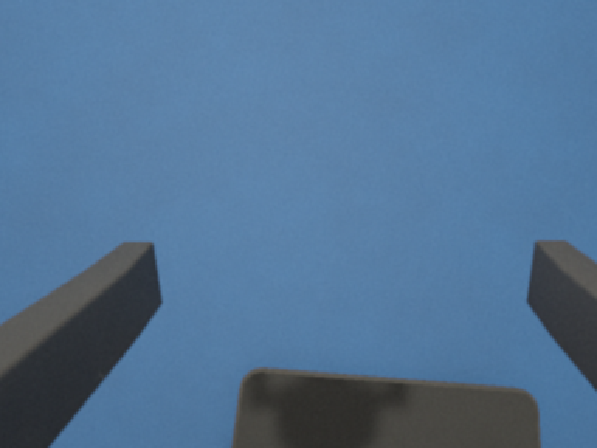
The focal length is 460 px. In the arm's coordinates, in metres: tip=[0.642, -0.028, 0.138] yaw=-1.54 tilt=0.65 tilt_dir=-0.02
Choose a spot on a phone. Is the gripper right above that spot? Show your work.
Phone: pixel (382, 439)
Where the gripper would land if it went straight down: (335, 313)
Gap right in the image ≈ 0.022 m
Gap up in the image ≈ -0.058 m
Image right, in the arm's axes = (cos(yaw), sin(yaw)) = (cos(-1.54), sin(-1.54)) = (0.031, -1.000)
Image up, in the arm's axes = (-sin(yaw), cos(yaw)) = (1.000, 0.031)
Move = gap right · image right + gap up · image up = 0.022 · (0.031, -1.000) + (-0.058) · (1.000, 0.031) = (-0.057, -0.024) m
Target = tip + move = (0.642, -0.028) + (-0.057, -0.024) = (0.585, -0.052) m
Length of the move = √((-0.057)² + (-0.024)²) = 0.062 m
Lined up (within 0.02 m)? 0.062 ≥ 0.02, so no
